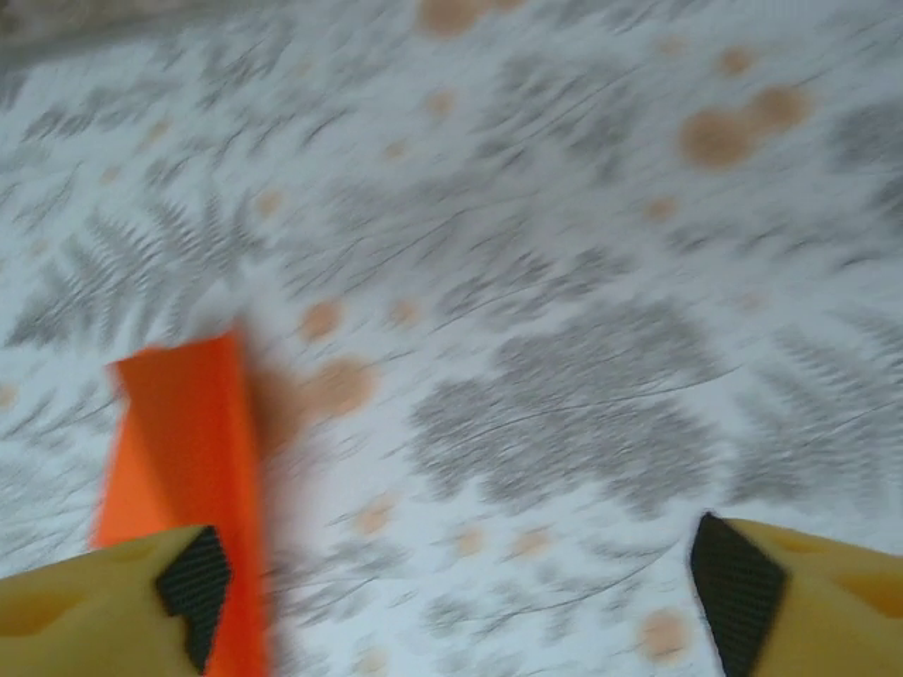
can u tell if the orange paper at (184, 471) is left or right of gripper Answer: Left.
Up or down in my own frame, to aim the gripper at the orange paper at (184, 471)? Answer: Down.
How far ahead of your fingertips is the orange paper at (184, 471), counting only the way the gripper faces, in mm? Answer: 142 millimeters.
